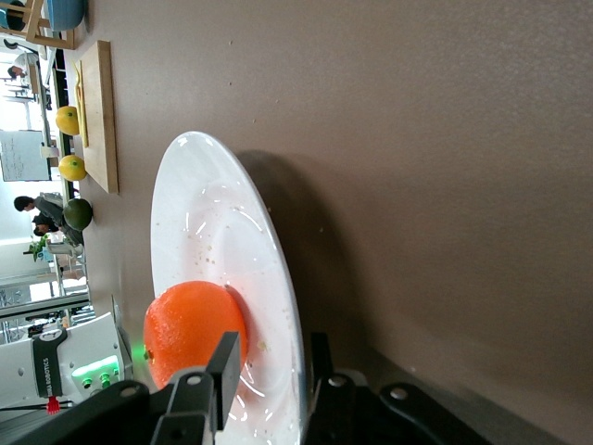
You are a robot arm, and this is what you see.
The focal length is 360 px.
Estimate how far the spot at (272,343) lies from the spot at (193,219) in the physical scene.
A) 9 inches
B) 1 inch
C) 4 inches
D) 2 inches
C
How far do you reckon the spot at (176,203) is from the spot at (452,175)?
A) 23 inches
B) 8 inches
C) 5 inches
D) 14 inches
B
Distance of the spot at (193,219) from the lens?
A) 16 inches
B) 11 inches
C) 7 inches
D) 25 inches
B
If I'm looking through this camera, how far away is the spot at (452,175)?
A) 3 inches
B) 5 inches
B
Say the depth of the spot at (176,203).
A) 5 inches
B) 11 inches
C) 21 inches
B
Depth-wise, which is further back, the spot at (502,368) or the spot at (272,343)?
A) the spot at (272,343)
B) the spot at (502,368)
A
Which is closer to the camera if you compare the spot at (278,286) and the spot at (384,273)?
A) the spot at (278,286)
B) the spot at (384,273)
B
